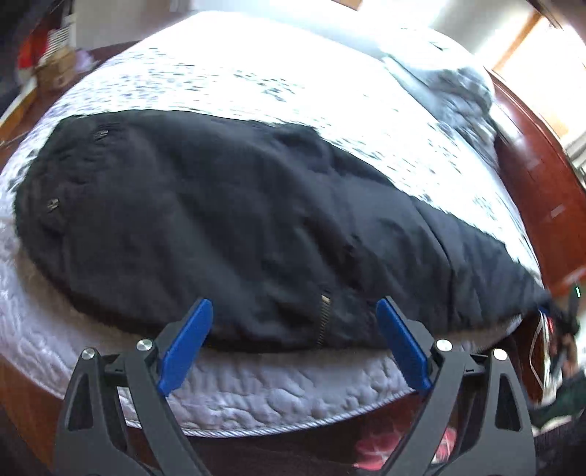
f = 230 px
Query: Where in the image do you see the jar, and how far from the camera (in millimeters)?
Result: jar not found
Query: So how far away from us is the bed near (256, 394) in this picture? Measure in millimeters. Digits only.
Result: 152
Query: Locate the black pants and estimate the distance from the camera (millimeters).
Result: (219, 220), 161 millimeters
